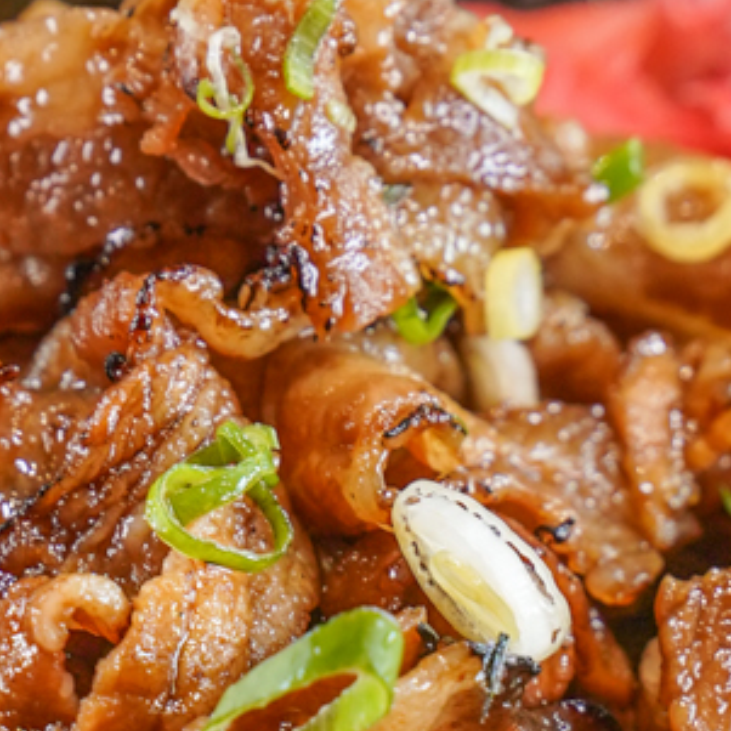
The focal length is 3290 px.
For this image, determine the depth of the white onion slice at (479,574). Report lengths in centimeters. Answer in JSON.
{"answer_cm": 23.1}
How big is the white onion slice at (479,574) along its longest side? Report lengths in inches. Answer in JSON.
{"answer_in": 0.6}
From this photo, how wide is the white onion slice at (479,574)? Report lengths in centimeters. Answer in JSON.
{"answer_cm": 0.8}
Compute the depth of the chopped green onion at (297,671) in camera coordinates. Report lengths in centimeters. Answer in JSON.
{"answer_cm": 22.6}
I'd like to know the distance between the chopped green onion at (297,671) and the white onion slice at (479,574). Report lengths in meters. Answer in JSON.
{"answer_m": 0.015}
